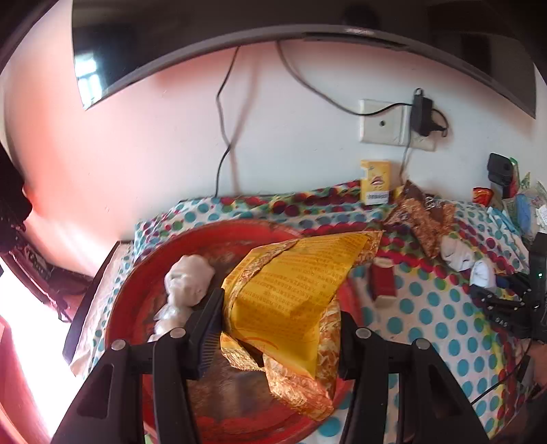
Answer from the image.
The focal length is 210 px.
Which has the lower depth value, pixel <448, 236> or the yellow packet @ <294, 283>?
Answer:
the yellow packet @ <294, 283>
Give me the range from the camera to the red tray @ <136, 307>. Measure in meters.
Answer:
about 0.258 m
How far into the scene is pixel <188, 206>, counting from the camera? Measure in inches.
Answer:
about 16.9 in
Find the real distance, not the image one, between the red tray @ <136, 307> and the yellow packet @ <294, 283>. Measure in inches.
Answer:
about 11.1 in
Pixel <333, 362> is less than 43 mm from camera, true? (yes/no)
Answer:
no
